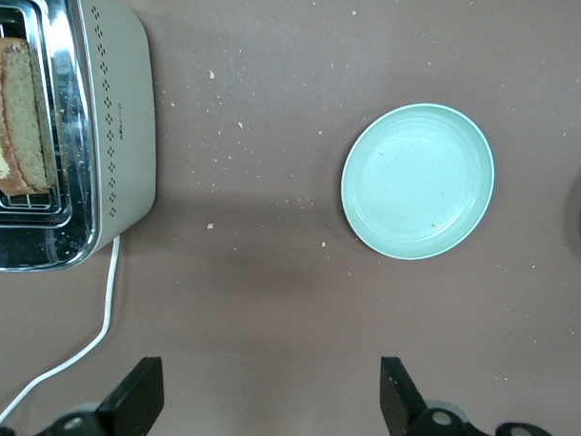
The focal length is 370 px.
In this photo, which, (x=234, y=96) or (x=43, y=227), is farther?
(x=234, y=96)

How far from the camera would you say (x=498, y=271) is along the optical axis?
525 millimetres

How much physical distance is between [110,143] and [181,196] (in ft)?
0.543

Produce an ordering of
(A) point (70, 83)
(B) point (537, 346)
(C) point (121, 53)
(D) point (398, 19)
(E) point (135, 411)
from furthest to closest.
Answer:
(B) point (537, 346), (D) point (398, 19), (C) point (121, 53), (A) point (70, 83), (E) point (135, 411)

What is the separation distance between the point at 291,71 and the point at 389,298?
332 mm

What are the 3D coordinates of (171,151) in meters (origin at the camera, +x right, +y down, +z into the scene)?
(-0.145, -0.081, 0.455)

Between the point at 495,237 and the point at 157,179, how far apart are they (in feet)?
1.520

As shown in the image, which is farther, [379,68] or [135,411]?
[379,68]

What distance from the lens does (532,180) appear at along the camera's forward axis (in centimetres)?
49.4

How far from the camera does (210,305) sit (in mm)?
509

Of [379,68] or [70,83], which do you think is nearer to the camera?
[70,83]

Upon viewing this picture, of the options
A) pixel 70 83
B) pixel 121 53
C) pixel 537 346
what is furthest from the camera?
pixel 537 346

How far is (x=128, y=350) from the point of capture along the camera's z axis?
518mm

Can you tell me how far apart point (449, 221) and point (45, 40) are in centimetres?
47.1

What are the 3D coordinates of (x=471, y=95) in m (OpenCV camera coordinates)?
(0.229, -0.154, 0.461)

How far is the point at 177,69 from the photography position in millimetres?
433

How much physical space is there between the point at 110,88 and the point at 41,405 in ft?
1.603

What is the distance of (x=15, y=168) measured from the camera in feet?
0.787

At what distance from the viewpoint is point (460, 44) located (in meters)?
0.445

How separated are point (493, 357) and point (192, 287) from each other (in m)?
0.470

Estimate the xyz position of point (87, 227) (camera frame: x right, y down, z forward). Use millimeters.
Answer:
(-161, 8, 293)

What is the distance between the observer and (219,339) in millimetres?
523

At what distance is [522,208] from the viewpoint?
1.652ft
